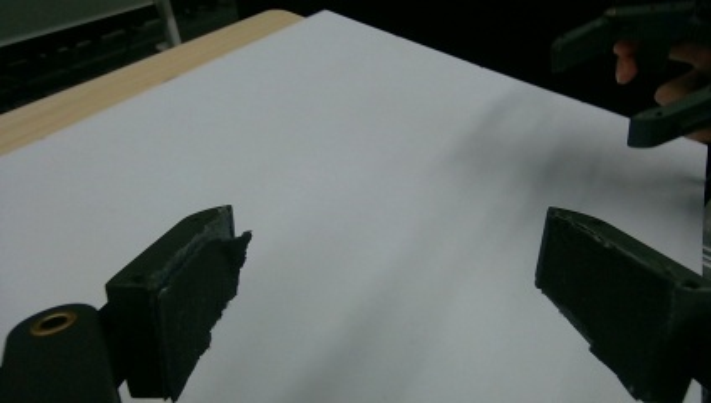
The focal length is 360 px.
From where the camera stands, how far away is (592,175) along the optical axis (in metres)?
0.331

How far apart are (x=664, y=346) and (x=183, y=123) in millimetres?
368

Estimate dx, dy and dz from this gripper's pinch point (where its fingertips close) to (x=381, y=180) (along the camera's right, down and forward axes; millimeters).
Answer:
(13, -24, 195)

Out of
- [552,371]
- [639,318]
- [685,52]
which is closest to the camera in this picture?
[639,318]

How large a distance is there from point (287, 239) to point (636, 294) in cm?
21.9

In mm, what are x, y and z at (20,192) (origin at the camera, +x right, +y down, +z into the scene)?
(-254, -7, 275)

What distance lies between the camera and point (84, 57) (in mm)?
1648

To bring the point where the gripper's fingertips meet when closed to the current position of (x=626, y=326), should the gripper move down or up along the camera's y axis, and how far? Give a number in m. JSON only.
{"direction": "down", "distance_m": 0.018}

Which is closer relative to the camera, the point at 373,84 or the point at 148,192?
the point at 148,192

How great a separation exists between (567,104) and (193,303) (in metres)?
0.457

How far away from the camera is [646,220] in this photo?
0.298 m

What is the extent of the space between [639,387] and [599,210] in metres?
0.282

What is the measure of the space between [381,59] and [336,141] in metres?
0.175

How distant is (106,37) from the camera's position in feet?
5.850

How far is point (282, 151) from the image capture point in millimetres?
325

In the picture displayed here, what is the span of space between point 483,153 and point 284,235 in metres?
0.202

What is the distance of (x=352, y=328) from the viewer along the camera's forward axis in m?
0.220

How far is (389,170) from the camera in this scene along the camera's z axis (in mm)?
317

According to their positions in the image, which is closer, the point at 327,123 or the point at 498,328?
the point at 498,328

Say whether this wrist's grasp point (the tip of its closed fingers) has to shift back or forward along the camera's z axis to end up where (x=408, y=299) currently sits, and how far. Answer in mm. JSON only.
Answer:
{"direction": "forward", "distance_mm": 123}

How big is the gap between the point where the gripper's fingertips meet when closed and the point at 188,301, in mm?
61

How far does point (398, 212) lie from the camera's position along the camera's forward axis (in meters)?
0.285

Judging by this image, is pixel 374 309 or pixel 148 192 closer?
pixel 374 309

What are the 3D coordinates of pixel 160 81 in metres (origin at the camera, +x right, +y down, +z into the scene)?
(-0.230, -0.142, 0.429)

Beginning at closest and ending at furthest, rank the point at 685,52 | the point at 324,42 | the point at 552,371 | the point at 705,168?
the point at 552,371, the point at 685,52, the point at 705,168, the point at 324,42

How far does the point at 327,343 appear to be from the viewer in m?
0.213

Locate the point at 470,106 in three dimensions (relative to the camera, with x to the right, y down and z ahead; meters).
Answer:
(0.127, -0.102, 0.394)
